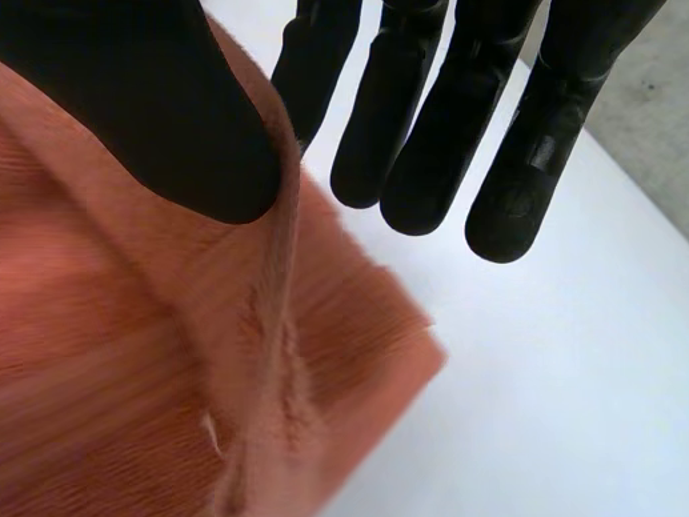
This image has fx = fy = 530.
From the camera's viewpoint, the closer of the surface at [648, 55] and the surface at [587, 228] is the surface at [587, 228].
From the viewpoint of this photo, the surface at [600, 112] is 60.5 cm away.
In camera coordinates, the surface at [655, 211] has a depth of 58.2 cm.
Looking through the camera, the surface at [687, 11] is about 52.9 cm away.
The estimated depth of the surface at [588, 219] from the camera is 48.0 cm.
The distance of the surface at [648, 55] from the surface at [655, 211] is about 16.9 cm.
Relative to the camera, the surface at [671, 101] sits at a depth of 56.1 cm.
